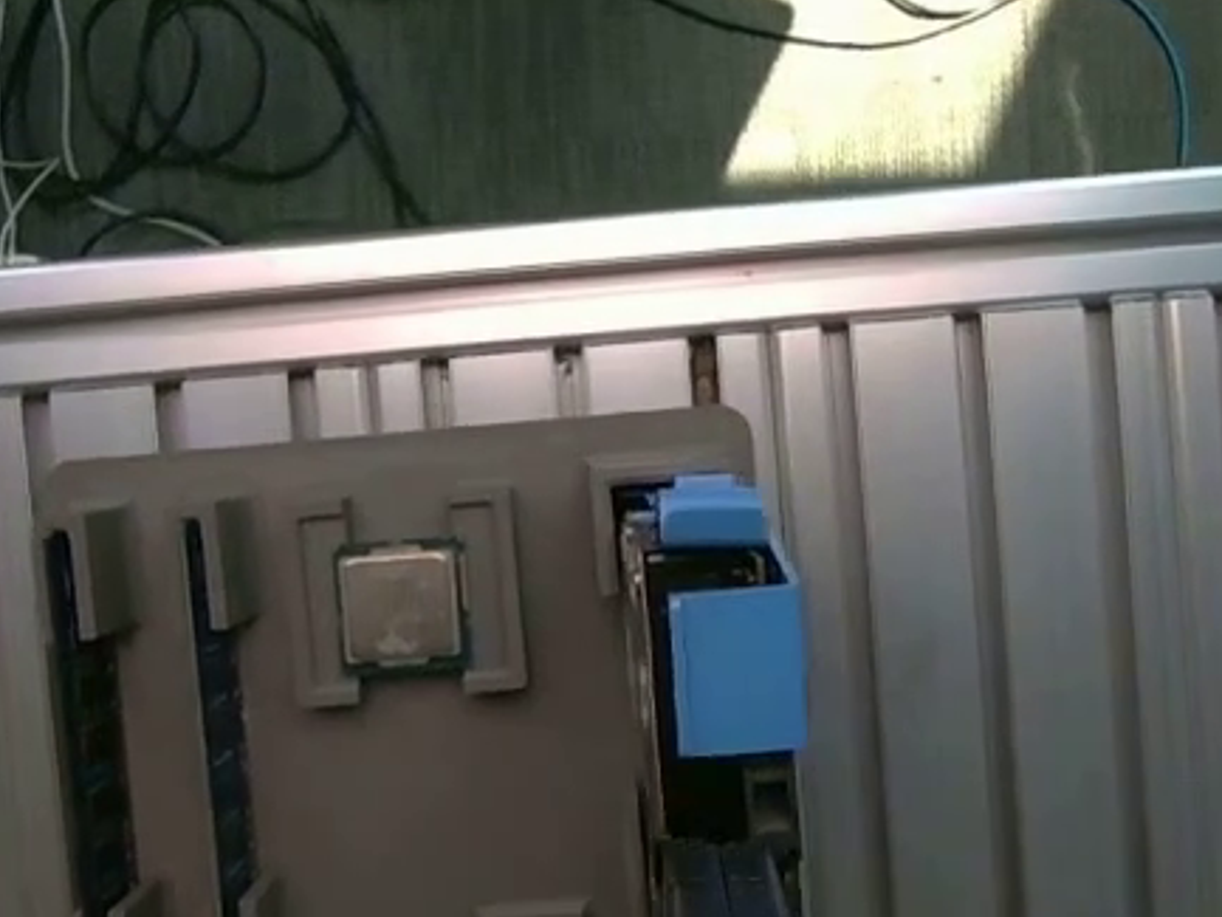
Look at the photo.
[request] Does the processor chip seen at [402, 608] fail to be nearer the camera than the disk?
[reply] yes
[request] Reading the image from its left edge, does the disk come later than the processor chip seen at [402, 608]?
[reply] yes
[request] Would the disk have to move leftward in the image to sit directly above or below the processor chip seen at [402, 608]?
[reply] yes
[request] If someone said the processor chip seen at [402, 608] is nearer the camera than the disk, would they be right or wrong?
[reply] wrong
